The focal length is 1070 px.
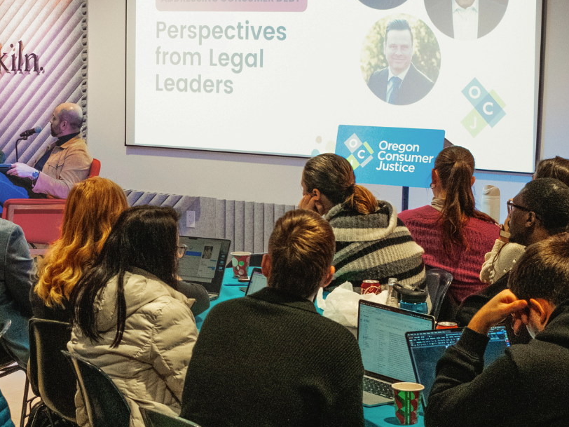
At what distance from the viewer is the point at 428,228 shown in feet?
14.8

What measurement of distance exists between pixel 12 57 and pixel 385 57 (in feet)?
11.2

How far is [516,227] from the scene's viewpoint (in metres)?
3.73

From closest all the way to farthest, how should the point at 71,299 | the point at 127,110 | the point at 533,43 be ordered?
the point at 71,299 → the point at 533,43 → the point at 127,110

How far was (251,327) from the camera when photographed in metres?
2.65

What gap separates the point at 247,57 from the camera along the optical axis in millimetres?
7876

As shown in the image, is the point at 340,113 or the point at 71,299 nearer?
the point at 71,299

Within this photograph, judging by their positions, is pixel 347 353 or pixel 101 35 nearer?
pixel 347 353

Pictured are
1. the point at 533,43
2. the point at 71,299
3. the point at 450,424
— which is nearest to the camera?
the point at 450,424

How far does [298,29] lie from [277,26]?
6.7 inches

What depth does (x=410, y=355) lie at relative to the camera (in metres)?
3.02

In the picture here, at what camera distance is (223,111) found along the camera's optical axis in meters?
8.01

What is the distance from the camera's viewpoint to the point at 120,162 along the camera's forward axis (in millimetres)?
8482

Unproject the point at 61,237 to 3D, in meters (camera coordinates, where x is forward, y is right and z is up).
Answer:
(3.75, -0.79, -0.09)

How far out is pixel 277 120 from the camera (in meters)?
7.85

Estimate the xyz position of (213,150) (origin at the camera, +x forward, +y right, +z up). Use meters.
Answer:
(8.08, -0.54, 0.48)

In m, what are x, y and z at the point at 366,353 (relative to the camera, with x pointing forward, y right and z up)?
(3.22, 0.24, -0.41)

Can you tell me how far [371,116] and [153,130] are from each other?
5.79ft

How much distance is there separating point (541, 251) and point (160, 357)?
3.83 ft

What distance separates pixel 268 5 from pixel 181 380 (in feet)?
16.5

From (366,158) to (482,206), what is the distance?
83 cm

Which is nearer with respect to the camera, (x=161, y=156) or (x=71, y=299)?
(x=71, y=299)

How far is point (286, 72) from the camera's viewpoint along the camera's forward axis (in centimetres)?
778
